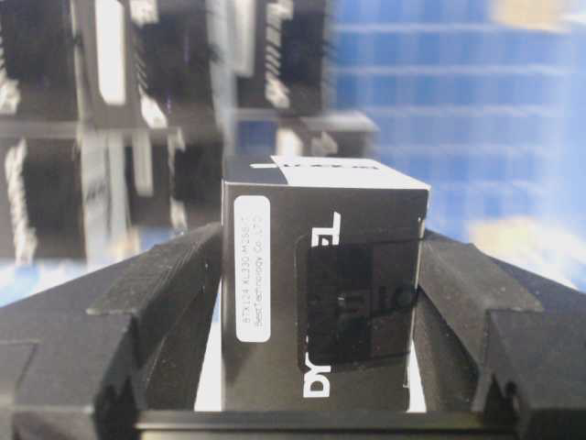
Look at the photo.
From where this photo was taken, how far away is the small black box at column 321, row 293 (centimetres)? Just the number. 13.8
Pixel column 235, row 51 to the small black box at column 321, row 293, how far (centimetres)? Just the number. 17.2
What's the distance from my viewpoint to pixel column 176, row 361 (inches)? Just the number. 5.1
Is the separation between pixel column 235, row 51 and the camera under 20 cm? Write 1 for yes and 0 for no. 0
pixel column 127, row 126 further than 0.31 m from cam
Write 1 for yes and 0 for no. 0
